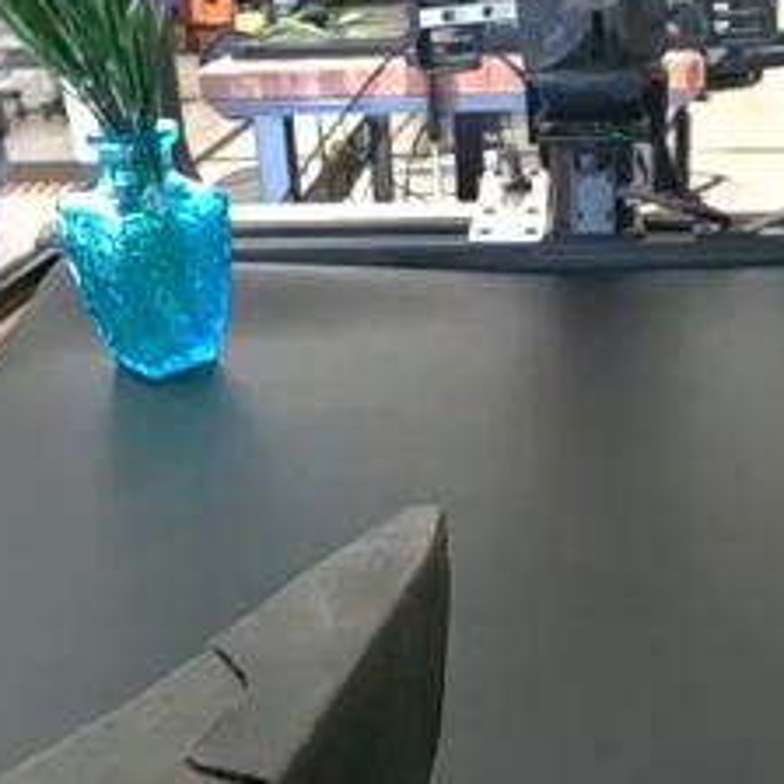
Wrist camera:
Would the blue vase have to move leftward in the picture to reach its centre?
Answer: no
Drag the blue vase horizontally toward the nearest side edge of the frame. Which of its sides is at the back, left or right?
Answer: right
